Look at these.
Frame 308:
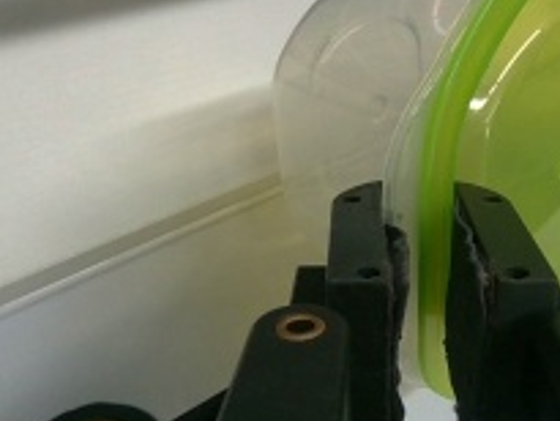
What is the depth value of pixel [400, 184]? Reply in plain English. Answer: Looking through the camera, pixel [400, 184] is about 0.100 m away.
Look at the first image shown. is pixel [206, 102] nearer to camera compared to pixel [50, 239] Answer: No
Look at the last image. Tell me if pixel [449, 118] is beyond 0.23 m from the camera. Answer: No
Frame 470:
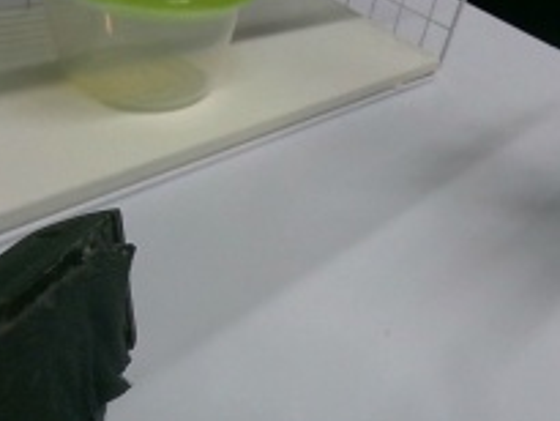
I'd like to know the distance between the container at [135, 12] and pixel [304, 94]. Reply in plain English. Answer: In the real scene, the container at [135, 12] and pixel [304, 94] are separated by 0.122 m, point to point.
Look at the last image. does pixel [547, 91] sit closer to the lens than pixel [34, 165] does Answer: No
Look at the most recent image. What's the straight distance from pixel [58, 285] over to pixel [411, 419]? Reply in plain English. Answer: Straight-line distance, pixel [58, 285] to pixel [411, 419]: 0.170 m.
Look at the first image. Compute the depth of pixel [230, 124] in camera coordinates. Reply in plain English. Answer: Looking through the camera, pixel [230, 124] is about 0.197 m away.
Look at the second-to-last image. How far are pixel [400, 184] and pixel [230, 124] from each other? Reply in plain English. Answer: Pixel [400, 184] and pixel [230, 124] are 0.106 m apart.
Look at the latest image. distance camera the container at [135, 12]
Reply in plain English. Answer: The distance between the lens and the container at [135, 12] is 0.261 m.
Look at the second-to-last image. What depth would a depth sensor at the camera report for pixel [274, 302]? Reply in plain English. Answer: The camera is separated from pixel [274, 302] by 0.181 m.
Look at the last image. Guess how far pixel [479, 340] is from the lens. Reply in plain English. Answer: The z-distance from the camera to pixel [479, 340] is 0.246 m.
